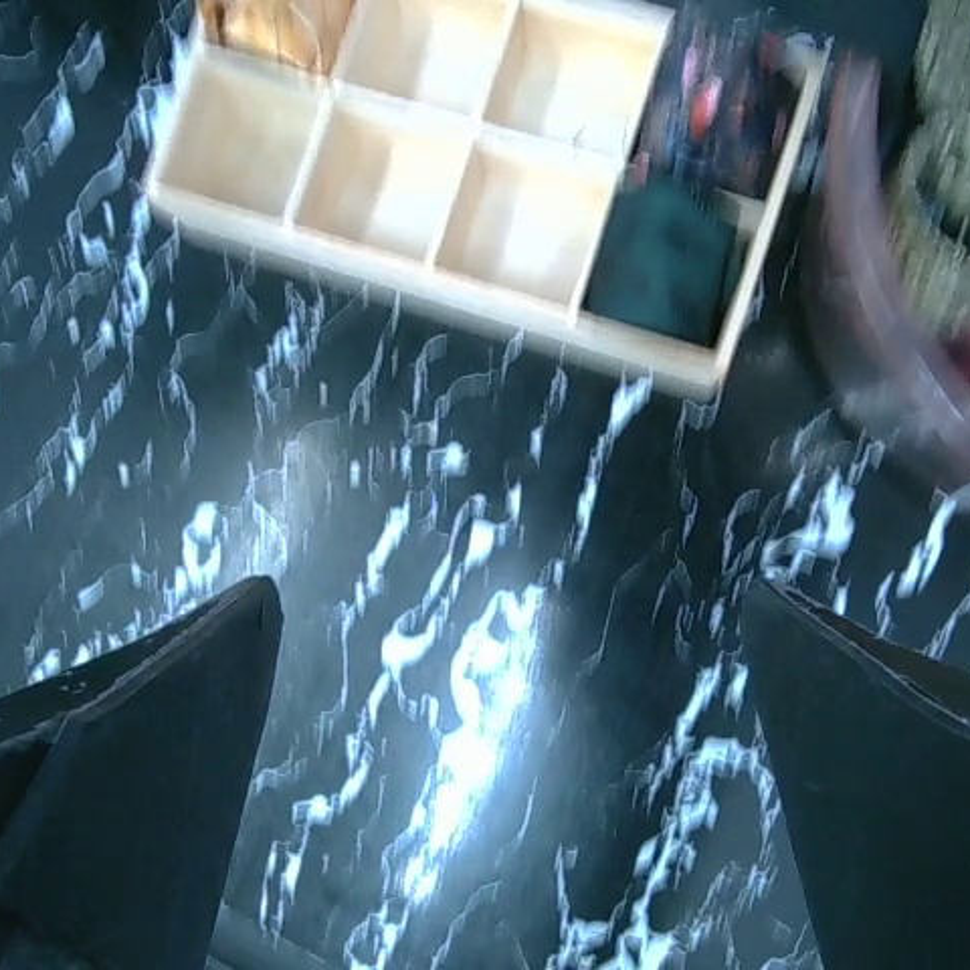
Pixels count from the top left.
What would you say the width of the green fabric seen at x=665, y=271 is in m?
=> 0.065
